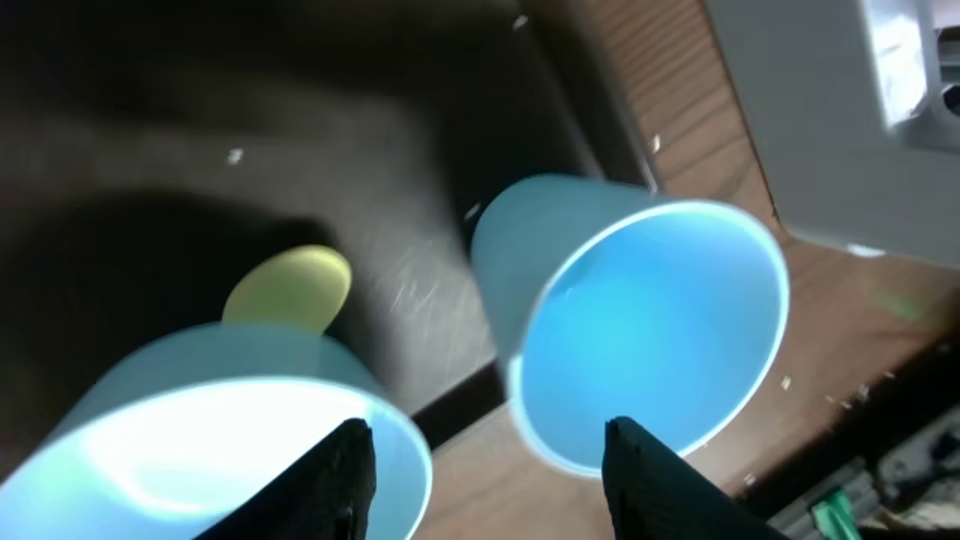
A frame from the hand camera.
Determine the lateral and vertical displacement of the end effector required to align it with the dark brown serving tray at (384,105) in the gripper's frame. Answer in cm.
3.2 cm to the left, then 5.0 cm up
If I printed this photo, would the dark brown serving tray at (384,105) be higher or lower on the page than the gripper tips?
higher
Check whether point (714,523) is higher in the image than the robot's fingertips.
no
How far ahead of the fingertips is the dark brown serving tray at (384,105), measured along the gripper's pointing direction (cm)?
9.8 cm
